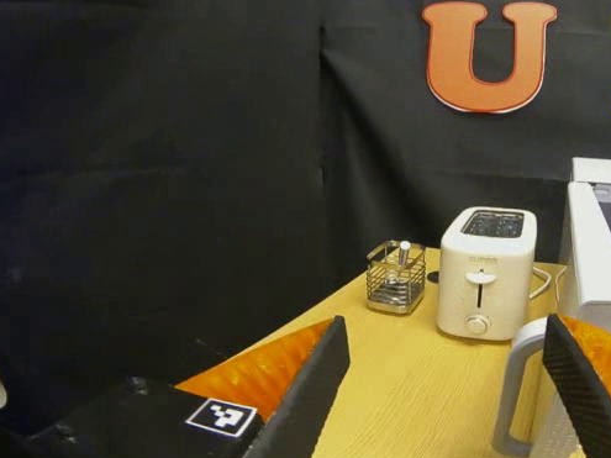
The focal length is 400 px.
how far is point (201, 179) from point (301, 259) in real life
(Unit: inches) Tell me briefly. Measured point to point, point (301, 259) and point (201, 179) are 13.0 in apart.
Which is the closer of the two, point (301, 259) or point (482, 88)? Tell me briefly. Between point (301, 259) and point (482, 88), the lens is nearest to point (482, 88).
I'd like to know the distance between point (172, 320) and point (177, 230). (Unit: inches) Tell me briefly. Going straight from point (172, 320) to point (177, 230) covers 8.8 in.
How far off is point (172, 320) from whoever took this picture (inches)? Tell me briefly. Point (172, 320) is at a depth of 32.3 in.
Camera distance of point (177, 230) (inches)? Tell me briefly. The camera sees point (177, 230) at a depth of 31.1 in.
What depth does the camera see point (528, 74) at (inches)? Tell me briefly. Point (528, 74) appears at a camera distance of 26.4 in.
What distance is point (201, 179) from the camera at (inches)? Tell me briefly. The distance between the lens and point (201, 179) is 31.2 in.
